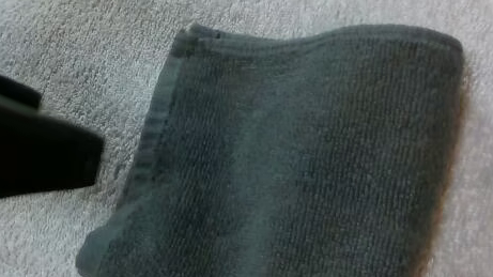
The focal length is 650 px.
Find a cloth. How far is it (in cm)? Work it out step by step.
Position in the image: (270, 222)
Edge pixels: (145, 122), (431, 223)
Apparent span = √((431 − 145)² + (223 − 122)²) = 303 px
True span ≈ 15.2 cm
Depth = focal length × true span / apparent span = 650 × 15.2 / 303 = 32.6 cm
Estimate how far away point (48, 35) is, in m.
0.397
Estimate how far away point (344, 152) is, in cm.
30.0
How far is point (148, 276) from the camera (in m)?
0.315
